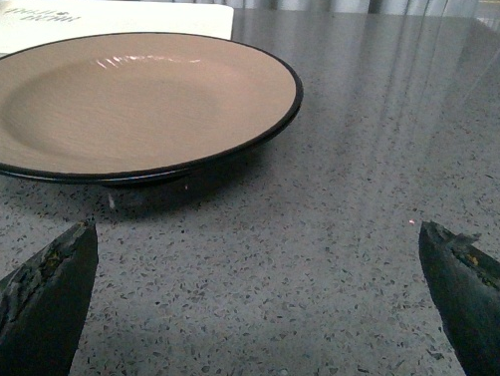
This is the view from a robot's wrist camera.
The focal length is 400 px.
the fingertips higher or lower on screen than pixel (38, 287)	higher
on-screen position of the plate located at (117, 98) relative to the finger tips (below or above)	above
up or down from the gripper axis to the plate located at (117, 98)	down
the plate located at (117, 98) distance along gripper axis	20.4 cm
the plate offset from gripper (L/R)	left by 8.5 cm
